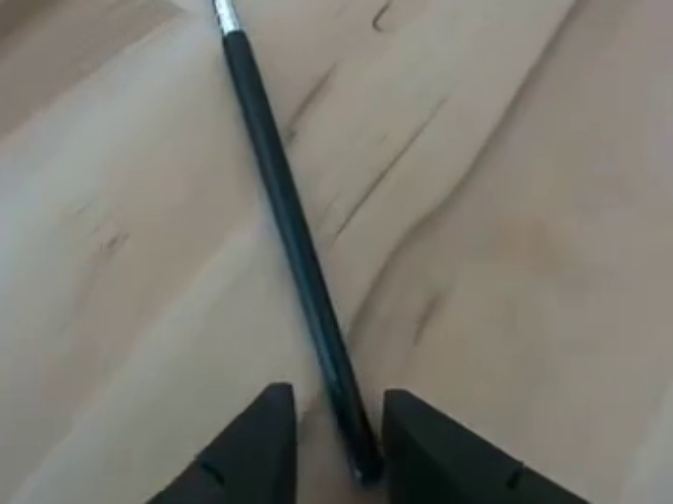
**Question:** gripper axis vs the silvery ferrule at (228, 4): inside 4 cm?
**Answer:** no

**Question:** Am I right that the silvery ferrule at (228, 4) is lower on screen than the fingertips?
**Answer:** no

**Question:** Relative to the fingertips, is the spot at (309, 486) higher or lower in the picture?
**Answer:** lower

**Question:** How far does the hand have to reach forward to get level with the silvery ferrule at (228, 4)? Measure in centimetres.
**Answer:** 7.3 cm

